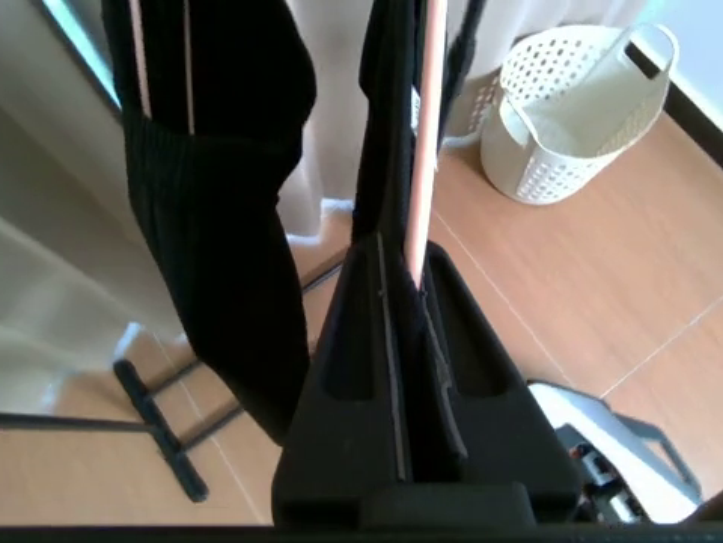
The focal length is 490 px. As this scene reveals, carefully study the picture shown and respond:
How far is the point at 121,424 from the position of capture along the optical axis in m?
1.034

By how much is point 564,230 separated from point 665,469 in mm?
686

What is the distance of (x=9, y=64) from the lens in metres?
0.498

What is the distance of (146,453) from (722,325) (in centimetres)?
157.8

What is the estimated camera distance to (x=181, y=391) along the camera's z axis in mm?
1293

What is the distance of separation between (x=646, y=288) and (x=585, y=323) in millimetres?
217

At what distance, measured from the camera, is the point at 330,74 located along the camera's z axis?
2.900ft

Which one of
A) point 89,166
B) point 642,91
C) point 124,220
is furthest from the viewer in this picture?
point 642,91

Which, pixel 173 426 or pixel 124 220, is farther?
pixel 173 426

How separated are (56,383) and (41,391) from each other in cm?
3.7

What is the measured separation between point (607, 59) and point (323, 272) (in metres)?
0.954

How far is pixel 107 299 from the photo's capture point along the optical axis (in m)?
1.016

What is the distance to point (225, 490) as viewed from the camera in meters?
1.214

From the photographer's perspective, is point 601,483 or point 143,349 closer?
point 601,483

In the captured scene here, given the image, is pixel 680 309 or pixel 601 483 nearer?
pixel 601 483

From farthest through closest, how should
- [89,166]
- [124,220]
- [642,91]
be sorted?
[642,91]
[124,220]
[89,166]

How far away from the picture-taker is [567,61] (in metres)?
1.349

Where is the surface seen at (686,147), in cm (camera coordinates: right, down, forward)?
(100.9, -38.7, 152.6)

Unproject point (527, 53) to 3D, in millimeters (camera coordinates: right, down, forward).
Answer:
(434, -568, 1283)

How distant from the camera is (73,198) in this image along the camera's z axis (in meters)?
0.743

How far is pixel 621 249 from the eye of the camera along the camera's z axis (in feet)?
4.687

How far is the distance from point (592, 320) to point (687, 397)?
0.305m

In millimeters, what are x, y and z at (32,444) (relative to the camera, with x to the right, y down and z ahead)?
(-837, 439, 1244)
